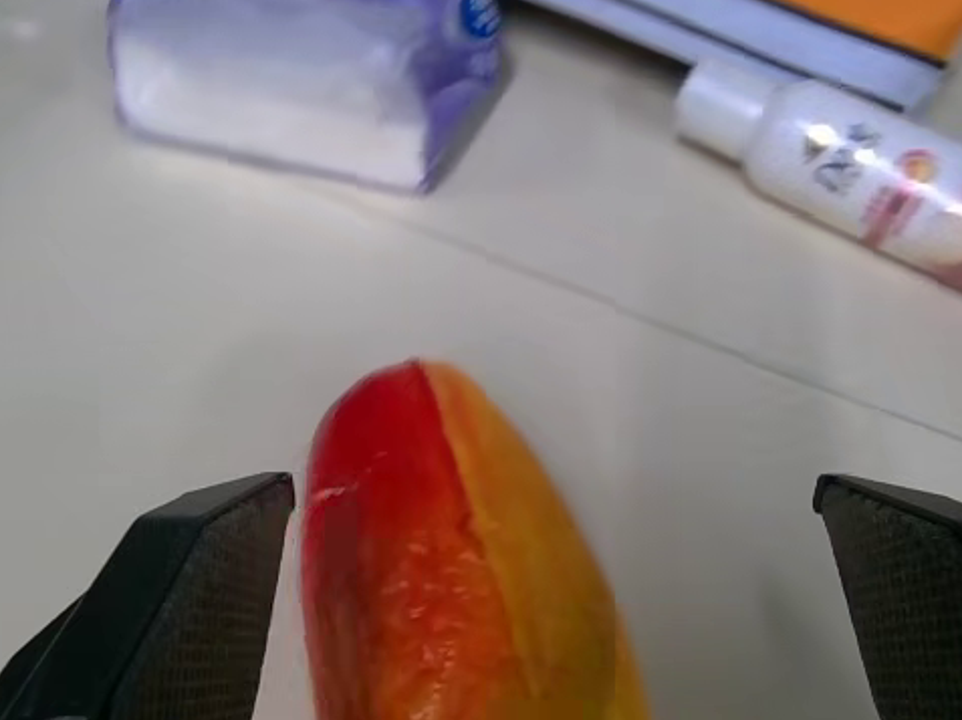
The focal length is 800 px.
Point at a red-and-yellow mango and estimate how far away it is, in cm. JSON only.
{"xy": [476, 664], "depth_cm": 10.4}
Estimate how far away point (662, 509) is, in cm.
18.5
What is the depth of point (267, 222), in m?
0.223
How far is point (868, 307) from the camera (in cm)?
24.7
